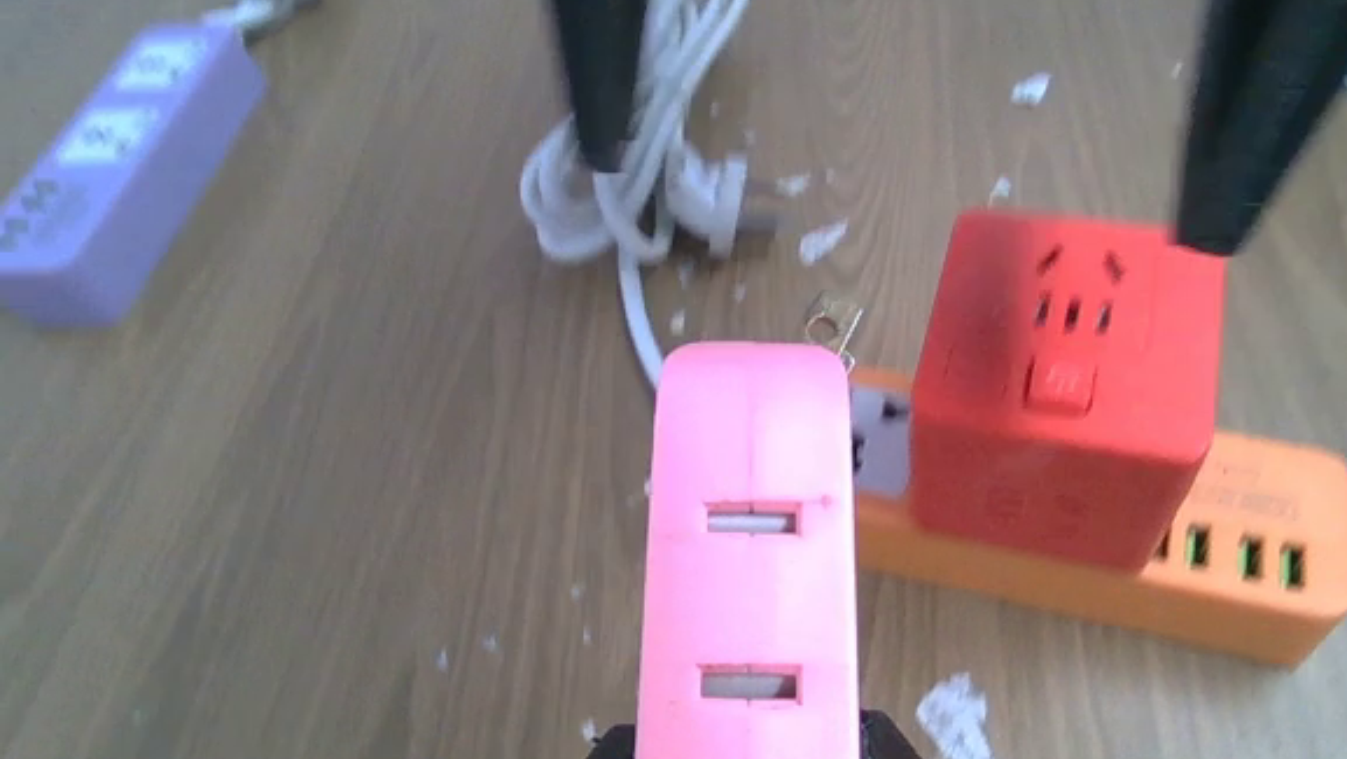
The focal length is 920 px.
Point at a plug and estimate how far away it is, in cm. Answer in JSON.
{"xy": [89, 223], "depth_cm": 35.3}
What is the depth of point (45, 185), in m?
0.369
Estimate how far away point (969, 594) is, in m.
0.260
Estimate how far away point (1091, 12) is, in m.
0.404
